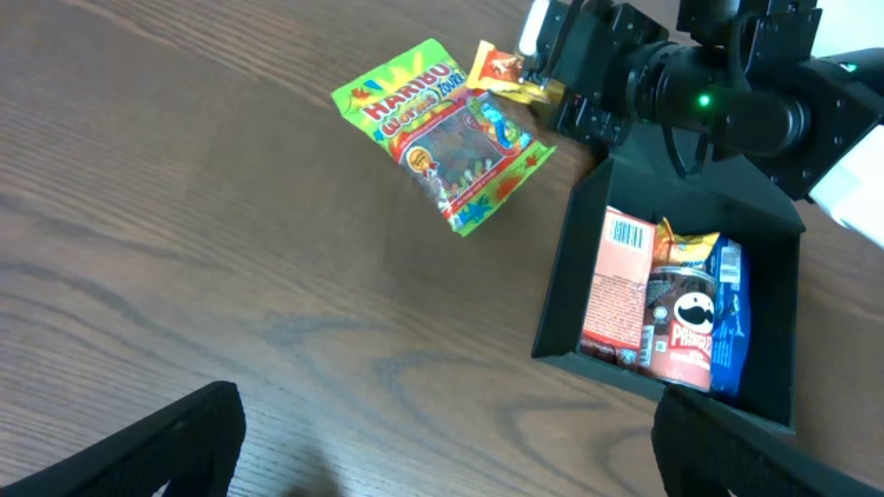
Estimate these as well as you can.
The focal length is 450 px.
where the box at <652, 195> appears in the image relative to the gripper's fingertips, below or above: Above
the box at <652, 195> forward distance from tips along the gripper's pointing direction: 13 inches
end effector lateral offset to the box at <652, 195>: Right by 8 inches
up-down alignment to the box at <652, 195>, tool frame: Down by 3 inches
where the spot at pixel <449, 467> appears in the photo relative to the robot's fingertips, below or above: Below
